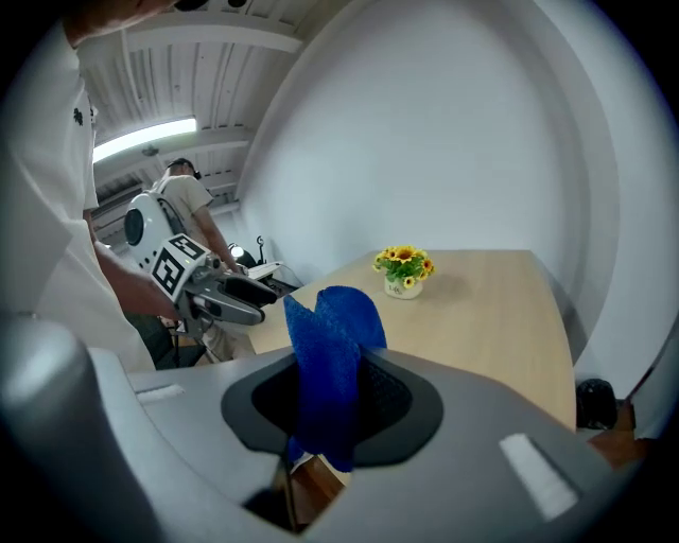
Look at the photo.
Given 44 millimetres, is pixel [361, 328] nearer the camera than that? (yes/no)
No.
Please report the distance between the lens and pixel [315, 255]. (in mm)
1581 millimetres.
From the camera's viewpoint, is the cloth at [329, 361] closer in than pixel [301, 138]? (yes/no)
Yes.
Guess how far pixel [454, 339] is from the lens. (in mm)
273 millimetres.
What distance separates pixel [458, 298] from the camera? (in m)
0.377 metres.
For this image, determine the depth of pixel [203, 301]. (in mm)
177 millimetres.
